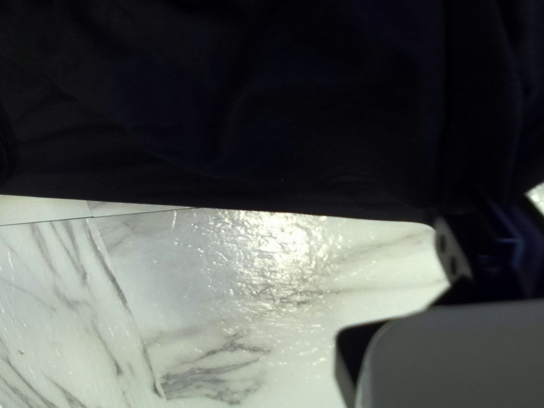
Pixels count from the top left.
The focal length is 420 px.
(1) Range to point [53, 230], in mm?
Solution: 261 millimetres
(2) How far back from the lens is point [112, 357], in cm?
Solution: 29.0 centimetres
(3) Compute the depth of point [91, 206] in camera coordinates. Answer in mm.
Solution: 244 millimetres
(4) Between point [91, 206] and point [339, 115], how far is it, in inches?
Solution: 6.1 inches
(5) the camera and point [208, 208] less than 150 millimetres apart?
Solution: no
